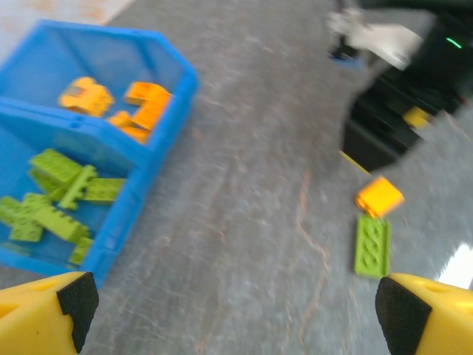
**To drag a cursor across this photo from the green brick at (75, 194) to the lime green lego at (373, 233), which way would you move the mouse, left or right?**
right

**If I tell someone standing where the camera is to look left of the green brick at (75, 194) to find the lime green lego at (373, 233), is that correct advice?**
no

